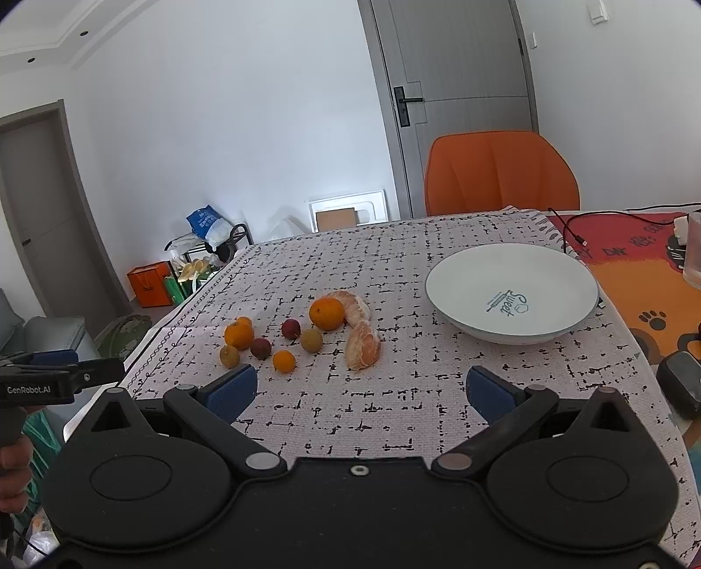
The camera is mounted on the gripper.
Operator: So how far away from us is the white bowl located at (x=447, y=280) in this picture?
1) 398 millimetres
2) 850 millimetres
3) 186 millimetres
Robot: 1)
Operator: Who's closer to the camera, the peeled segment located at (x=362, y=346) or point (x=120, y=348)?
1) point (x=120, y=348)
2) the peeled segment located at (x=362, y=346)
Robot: 2)
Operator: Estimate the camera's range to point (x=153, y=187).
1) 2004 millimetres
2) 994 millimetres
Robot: 1)
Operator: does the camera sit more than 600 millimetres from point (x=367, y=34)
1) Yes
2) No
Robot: 1)
